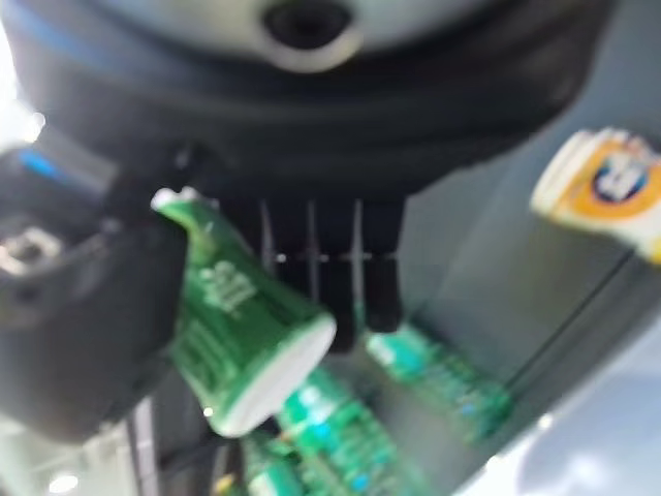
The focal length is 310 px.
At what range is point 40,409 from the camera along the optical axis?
0.064 m

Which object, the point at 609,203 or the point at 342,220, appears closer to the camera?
the point at 342,220

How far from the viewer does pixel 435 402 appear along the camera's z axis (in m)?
0.339

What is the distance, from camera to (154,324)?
2.82 inches

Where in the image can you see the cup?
(244, 327)

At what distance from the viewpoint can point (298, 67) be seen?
0.048 m

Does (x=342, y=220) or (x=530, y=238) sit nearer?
(x=342, y=220)

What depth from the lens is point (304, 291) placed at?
0.357 ft

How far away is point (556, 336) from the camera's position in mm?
300

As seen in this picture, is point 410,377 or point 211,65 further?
point 410,377

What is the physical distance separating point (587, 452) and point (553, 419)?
1.7 cm

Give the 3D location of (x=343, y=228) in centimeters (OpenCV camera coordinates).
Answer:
(0.5, -1.0, 10.2)

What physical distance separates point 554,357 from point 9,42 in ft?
1.277

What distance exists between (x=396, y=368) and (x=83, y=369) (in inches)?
13.93

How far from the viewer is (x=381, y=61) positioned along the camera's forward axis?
0.163 ft

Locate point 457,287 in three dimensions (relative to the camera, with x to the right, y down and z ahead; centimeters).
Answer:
(15.5, 3.5, 37.8)

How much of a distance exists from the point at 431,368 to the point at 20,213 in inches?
14.49

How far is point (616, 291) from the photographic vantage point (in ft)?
0.859
